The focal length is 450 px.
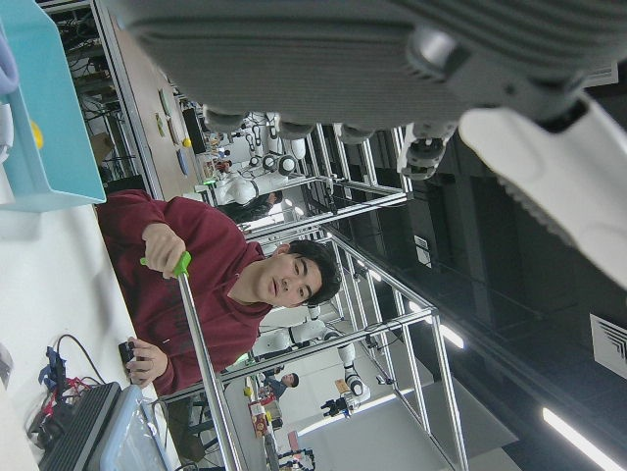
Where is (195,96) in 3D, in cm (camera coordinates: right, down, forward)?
(-2.5, -2.9, 9.6)

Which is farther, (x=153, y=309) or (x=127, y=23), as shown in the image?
(x=153, y=309)

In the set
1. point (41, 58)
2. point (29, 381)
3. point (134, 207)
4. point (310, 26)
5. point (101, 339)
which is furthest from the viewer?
point (134, 207)

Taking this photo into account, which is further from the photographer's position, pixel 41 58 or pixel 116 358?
pixel 116 358

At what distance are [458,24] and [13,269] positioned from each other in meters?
0.73

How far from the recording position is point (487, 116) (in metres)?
0.08

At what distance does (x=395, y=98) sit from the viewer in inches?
3.56

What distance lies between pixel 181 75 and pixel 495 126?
0.201ft

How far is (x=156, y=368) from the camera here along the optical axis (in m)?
1.02

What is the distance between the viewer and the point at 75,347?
0.77m

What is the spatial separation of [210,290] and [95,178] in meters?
0.55

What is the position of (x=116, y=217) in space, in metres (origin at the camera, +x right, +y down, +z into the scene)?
(-0.488, -0.040, 1.110)

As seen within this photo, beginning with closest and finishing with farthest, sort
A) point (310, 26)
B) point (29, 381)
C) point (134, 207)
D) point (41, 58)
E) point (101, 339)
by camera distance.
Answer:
point (310, 26) → point (29, 381) → point (41, 58) → point (101, 339) → point (134, 207)

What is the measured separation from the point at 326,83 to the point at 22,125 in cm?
59.7

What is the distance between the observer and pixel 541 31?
65mm

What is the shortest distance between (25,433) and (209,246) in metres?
0.74

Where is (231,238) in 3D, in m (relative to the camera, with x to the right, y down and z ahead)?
(-0.242, 0.016, 1.313)

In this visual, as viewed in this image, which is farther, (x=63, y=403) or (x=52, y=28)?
(x=52, y=28)

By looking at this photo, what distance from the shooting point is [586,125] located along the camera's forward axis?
78mm

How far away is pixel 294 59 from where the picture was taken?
8.2cm

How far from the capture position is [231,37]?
78 mm

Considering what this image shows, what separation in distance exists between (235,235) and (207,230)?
92mm

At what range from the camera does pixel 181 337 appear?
1.22 metres
